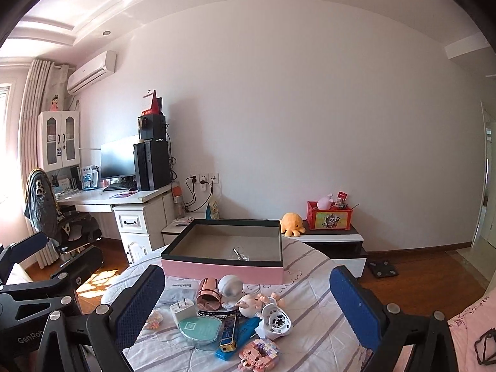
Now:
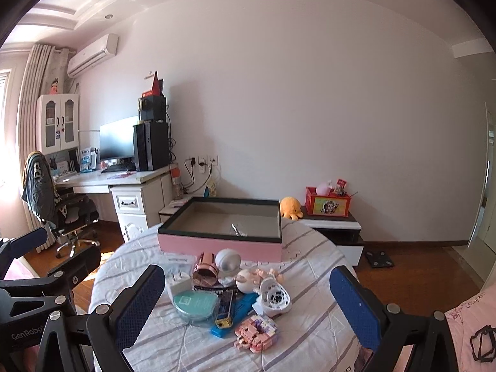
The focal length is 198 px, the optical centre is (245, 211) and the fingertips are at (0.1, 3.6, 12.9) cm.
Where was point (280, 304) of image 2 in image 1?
[281, 328]
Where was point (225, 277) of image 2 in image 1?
[228, 302]
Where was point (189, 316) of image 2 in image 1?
[195, 341]
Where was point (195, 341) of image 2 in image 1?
[200, 364]
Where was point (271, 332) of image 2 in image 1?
[273, 354]
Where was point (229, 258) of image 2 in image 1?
[231, 284]
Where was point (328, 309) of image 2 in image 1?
[329, 330]
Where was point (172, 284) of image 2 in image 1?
[177, 311]
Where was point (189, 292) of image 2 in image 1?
[194, 318]
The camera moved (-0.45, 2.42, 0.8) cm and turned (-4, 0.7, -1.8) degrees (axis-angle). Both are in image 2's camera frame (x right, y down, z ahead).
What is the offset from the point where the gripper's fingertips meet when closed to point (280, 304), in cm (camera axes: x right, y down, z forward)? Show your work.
Match in image 1: (281, 328)
Lens distortion: too large to triangulate
Depth ~ 26.7 cm
Right of the camera ~ 5.1 cm
Down from the camera ~ 13.8 cm
Offset = (right, down, depth) - fingertips = (5.1, 13.8, 26.7) - (0.1, 3.6, 12.9) = (5.0, 10.2, 13.8) cm
Between the fingers? no
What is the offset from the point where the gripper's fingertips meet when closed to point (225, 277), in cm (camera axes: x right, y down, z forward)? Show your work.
Match in image 1: (228, 302)
Lens distortion: small
With the camera's turn undone = (228, 302) rotated by (4, -0.7, 1.8) degrees = (224, 285)
Disparity in y = 285 - 277 = 8 px, too small to triangulate
Depth ~ 34.2 cm
Right of the camera ~ -3.6 cm
Down from the camera ~ 12.0 cm
Offset = (right, down, depth) - fingertips = (-3.6, 12.0, 34.2) - (0.1, 3.6, 12.9) = (-3.7, 8.4, 21.3) cm
Between the fingers? no
